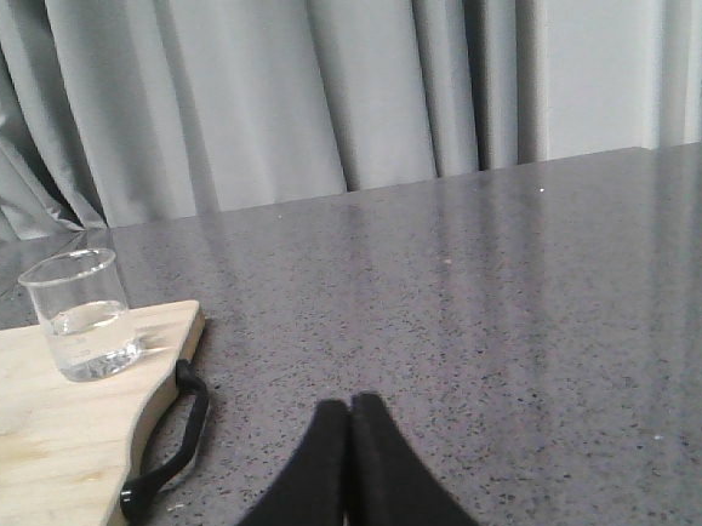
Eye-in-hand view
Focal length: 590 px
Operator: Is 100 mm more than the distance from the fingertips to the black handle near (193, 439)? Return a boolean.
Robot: False
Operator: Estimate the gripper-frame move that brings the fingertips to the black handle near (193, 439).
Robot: 72 mm to the left / 93 mm down / 130 mm forward
